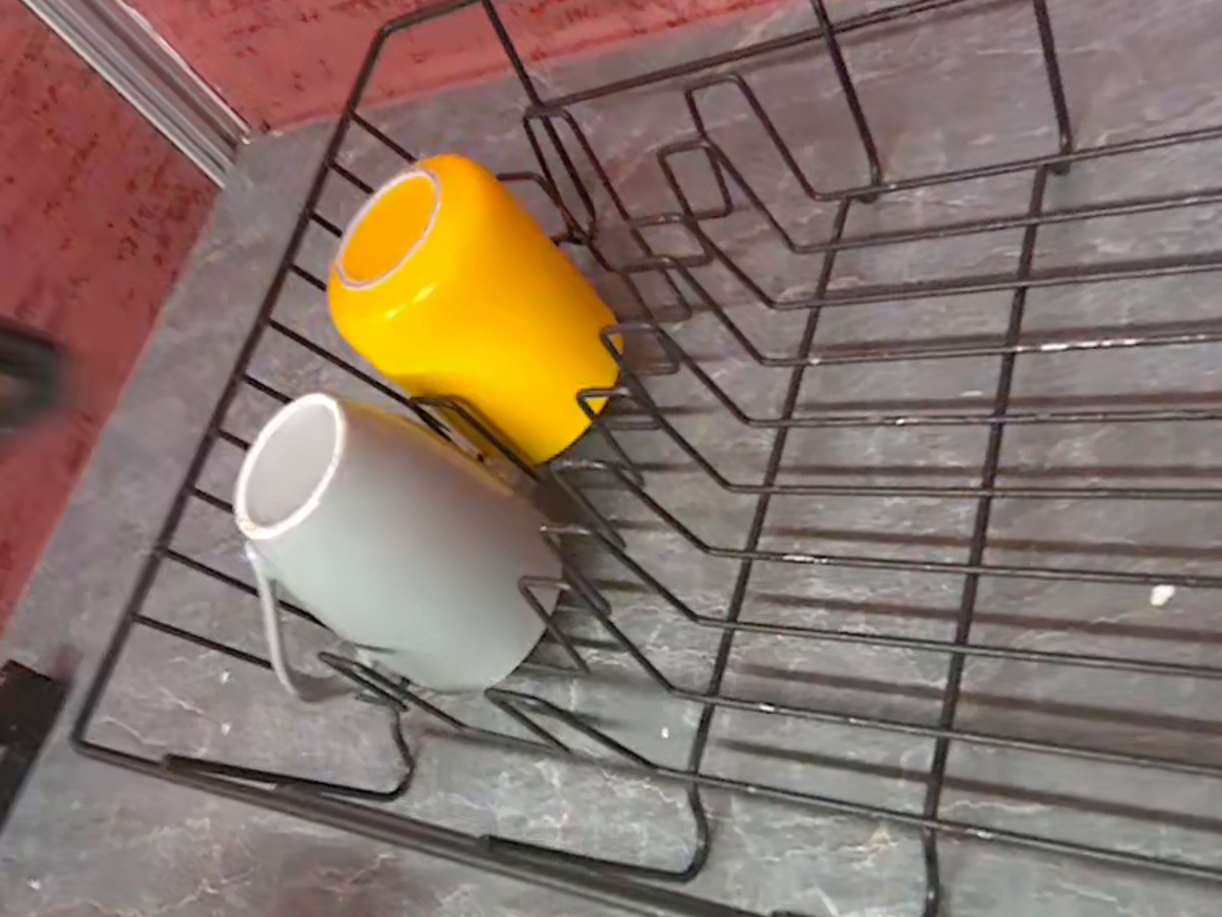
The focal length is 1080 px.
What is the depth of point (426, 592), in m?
0.386
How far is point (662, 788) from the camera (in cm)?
39.3
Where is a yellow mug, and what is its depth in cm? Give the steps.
Position in the image: (463, 301)
Edges: (402, 388), (551, 239)
Apparent size = sqrt((551 - 402)**2 + (388 - 239)**2) = 211 px
Actual size ~ 7.7 cm
Depth = focal length * actual size / apparent size = 1080 * 7.7 / 211 = 39.4 cm
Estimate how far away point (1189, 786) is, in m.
0.303
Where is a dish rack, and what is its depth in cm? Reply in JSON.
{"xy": [1210, 642], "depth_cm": 31.6}
